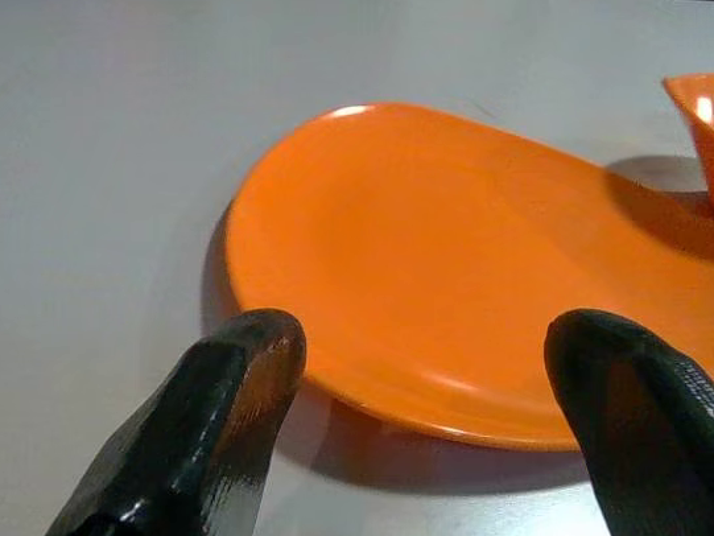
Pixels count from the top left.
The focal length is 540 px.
checking depth order, pixel x=679, y=272 or pixel x=296, y=531 nearer the camera?
Pixel x=296, y=531.

The plate seen at x=486, y=276 is it farther from camera than pixel x=461, y=420? True or false?
True.

Given pixel x=33, y=347 and pixel x=330, y=523, return the one closer to the camera.
Pixel x=330, y=523.

